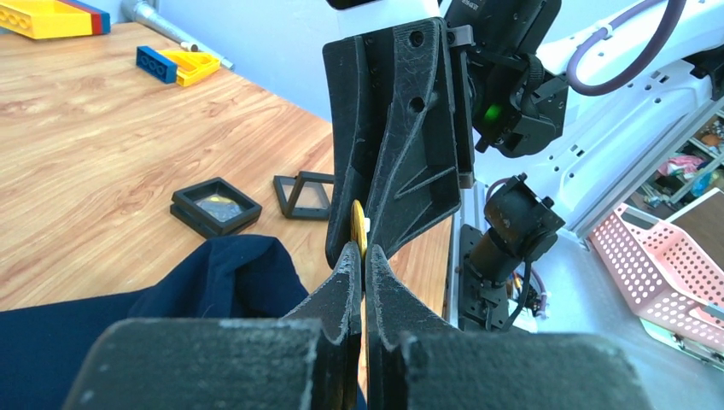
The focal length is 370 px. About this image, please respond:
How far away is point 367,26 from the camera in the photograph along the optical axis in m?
0.207

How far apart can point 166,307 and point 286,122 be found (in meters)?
0.459

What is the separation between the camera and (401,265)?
0.485m

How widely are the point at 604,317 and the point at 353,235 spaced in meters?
0.597

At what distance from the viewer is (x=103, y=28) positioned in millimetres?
618

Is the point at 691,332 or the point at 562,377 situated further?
the point at 691,332

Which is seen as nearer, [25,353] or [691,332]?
[25,353]

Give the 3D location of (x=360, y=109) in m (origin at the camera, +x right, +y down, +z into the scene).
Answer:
(-0.004, -0.052, 0.195)

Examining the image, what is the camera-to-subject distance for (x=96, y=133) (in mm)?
438

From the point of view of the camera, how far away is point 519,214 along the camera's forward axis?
0.444 metres

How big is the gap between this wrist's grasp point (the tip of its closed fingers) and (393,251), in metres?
0.028

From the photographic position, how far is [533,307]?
0.527 meters

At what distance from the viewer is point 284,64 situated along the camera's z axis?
74.9 cm

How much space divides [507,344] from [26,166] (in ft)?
1.608

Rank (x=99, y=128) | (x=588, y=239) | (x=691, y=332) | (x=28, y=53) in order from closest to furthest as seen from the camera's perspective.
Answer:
(x=99, y=128) → (x=28, y=53) → (x=691, y=332) → (x=588, y=239)

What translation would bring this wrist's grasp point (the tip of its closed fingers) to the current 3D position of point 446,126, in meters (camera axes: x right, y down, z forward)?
(0.041, -0.059, 0.040)

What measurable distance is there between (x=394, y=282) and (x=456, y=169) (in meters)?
0.109

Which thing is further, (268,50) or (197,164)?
(268,50)

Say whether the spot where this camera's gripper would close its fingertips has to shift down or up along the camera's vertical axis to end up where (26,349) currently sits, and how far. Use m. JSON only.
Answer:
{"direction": "down", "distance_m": 0.079}

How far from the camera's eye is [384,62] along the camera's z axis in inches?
7.77

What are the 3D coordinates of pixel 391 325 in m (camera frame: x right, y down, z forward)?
(0.005, 0.023, 0.073)

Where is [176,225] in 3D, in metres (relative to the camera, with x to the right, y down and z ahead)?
(-0.202, 0.018, 0.385)

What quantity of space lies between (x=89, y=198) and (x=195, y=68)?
0.354 metres

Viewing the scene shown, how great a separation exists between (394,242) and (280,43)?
2.224 ft

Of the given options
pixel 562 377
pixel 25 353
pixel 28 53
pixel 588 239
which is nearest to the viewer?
pixel 562 377

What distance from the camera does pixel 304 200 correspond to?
0.503 metres

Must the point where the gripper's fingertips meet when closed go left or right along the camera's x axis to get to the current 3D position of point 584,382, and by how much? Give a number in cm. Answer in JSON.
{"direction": "right", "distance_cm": 2.0}
